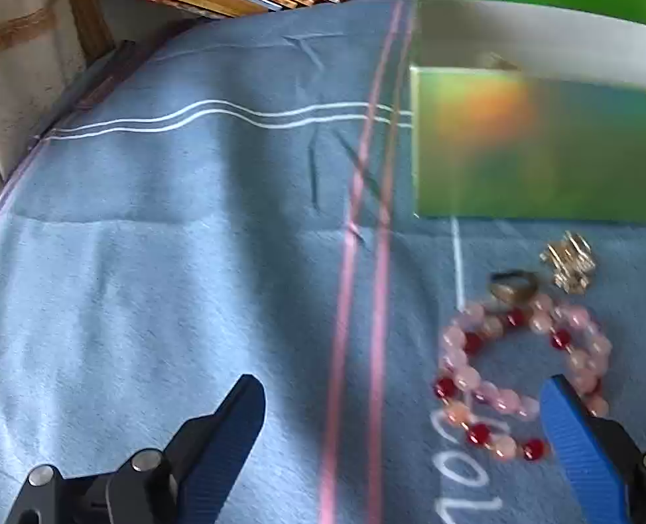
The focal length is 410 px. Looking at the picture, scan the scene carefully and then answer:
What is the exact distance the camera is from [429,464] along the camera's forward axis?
11.5cm

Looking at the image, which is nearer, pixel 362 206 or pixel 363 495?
pixel 363 495

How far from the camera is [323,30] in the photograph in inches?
12.84

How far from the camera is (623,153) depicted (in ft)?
0.396

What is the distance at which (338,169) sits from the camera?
0.206m

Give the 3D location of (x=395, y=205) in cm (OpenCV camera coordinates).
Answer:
(3.3, -2.6, 18.3)

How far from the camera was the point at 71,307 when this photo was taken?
189mm

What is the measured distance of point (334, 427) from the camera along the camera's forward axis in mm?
129

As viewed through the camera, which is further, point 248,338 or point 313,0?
point 313,0

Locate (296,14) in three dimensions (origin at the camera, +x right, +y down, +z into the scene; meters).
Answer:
(-0.037, -0.245, 0.354)

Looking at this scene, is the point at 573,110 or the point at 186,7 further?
the point at 186,7

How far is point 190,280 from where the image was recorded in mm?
181

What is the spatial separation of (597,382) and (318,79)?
253mm

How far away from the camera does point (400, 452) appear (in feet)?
0.391

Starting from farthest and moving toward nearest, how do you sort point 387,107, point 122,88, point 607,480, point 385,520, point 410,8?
point 122,88 > point 410,8 > point 387,107 > point 385,520 > point 607,480

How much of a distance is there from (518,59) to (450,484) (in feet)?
0.931

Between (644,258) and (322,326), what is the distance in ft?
0.471

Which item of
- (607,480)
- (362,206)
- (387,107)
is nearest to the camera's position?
(607,480)

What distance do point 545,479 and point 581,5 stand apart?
0.322 meters

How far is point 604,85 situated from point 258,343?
0.156 meters

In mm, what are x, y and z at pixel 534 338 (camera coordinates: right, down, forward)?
(76, 28, 132)

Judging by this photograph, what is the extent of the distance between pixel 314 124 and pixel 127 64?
0.314 metres

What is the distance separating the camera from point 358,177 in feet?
0.652
